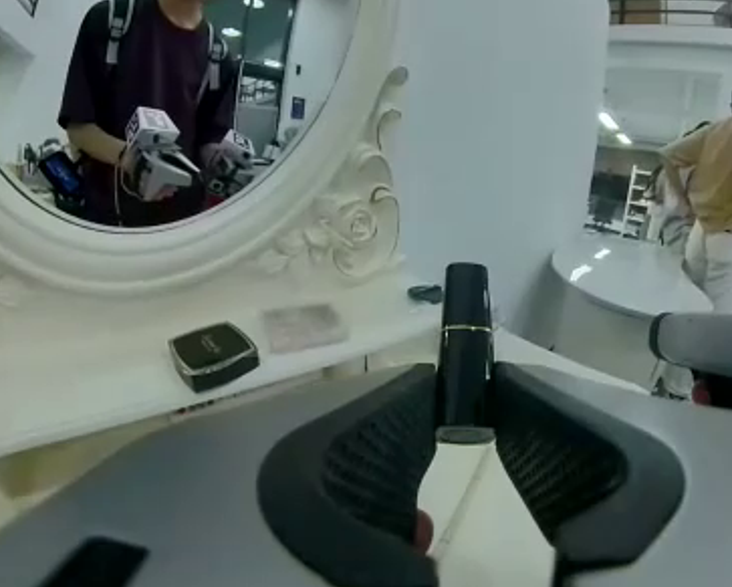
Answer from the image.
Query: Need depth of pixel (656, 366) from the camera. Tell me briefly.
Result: Looks like 69.3 cm.
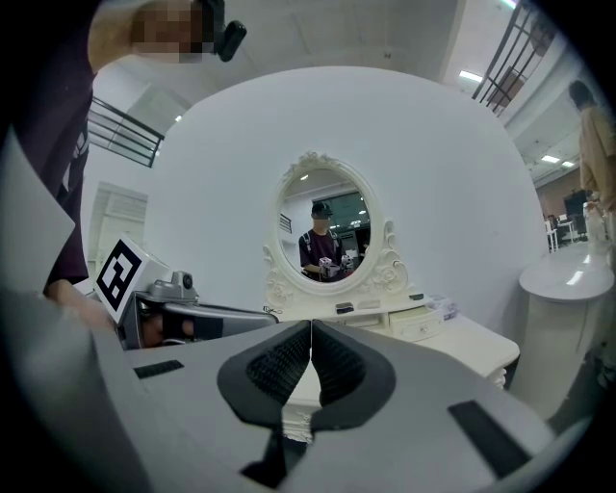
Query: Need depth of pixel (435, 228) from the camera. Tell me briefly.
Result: Looks like 55.9 cm.
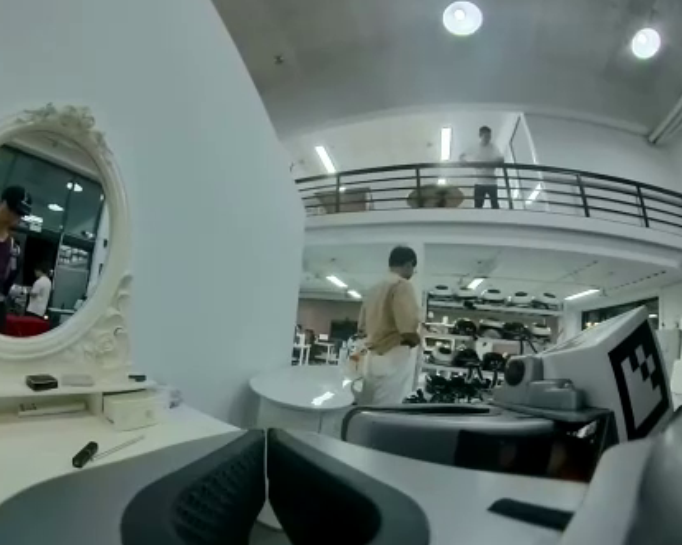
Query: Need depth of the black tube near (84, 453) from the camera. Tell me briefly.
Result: Looks like 22.2 cm.
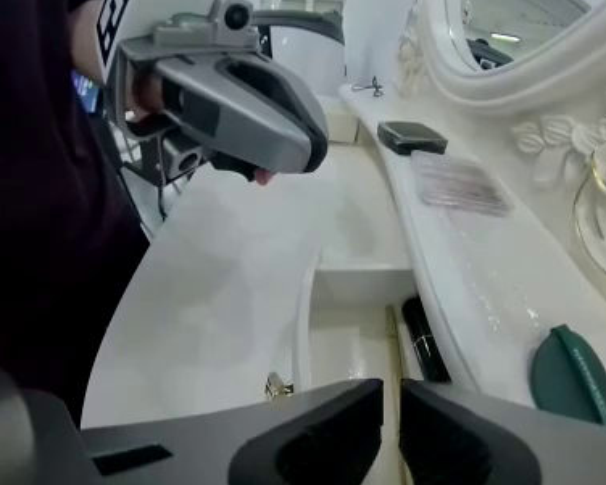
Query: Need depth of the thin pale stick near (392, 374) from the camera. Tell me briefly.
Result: Looks like 16.3 cm.
